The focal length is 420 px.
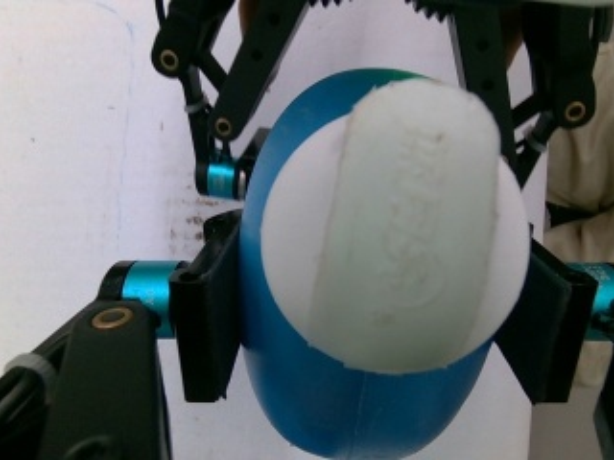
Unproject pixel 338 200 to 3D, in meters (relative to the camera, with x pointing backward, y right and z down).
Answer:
(-0.061, 0.005, -0.004)

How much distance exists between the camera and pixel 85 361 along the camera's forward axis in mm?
62

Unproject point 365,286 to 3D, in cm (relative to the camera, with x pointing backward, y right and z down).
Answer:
(-6.2, 0.9, 0.8)

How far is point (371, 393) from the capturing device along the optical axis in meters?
0.08

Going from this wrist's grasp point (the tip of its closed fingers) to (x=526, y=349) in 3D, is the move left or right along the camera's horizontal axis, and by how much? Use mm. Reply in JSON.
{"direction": "right", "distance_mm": 32}

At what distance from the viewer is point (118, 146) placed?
30.1 centimetres

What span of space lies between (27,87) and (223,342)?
31.1cm

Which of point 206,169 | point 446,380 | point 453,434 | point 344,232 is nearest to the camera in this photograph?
point 344,232

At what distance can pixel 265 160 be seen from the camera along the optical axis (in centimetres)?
8.9

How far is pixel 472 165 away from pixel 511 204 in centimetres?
1.3

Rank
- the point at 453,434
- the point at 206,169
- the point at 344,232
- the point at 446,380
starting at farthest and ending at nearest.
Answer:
the point at 453,434, the point at 206,169, the point at 446,380, the point at 344,232

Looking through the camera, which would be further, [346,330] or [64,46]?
[64,46]

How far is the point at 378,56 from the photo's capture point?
295 mm

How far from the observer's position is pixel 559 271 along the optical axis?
77 mm

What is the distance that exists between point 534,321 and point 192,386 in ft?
0.23

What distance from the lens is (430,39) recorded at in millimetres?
294

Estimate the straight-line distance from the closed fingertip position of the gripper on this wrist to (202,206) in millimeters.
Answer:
205

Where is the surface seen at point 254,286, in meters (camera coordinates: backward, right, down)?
(-0.088, -0.011, 0.012)

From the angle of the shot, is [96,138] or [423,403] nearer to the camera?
[423,403]

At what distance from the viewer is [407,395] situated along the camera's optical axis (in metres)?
0.08

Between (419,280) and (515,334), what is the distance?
0.05 meters

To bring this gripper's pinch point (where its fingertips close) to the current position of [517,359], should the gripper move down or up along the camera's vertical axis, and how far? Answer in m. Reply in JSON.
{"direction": "down", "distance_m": 0.021}

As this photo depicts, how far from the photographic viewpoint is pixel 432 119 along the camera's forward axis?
5.8cm

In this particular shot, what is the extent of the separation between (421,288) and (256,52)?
3.79 inches

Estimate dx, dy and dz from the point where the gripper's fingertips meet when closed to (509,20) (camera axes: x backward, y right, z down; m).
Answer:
(-0.020, 0.051, -0.076)

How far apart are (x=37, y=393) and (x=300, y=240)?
47mm

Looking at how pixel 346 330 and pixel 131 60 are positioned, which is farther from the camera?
pixel 131 60
